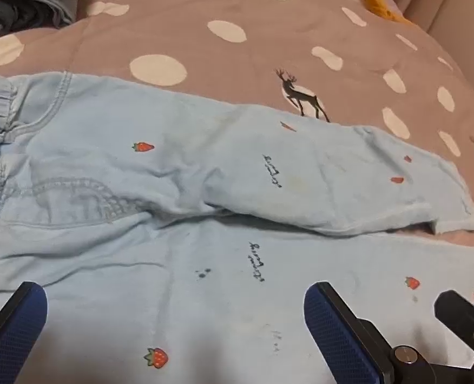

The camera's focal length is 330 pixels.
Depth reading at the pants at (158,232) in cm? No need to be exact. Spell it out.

twenty-three centimetres

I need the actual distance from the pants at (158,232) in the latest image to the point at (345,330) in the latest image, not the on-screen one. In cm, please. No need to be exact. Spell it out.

sixteen centimetres

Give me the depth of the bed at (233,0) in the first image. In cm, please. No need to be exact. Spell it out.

fifty-three centimetres

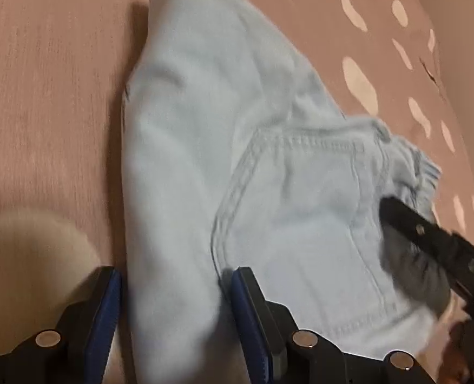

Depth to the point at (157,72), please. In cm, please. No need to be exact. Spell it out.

twelve centimetres

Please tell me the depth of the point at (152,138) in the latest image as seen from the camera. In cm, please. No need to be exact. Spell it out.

twelve centimetres

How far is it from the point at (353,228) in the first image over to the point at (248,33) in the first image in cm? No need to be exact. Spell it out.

thirty-eight centimetres

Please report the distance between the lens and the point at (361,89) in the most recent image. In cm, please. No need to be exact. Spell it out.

thirty-two centimetres

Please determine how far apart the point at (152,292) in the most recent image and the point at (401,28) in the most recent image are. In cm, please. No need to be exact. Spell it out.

seventy-nine centimetres

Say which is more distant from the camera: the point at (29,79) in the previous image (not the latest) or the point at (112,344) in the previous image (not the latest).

the point at (29,79) in the previous image (not the latest)

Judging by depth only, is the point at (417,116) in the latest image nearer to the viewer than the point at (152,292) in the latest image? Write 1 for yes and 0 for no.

0

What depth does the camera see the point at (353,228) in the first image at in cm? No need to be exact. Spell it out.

thirty centimetres

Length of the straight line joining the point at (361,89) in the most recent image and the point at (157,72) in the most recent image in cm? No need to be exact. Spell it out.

twenty-six centimetres

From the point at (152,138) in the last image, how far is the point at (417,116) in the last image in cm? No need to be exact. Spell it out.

forty-seven centimetres

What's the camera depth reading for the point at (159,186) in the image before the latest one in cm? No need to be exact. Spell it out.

twenty-two centimetres

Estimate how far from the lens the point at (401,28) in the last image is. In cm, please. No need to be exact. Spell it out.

sixty-four centimetres

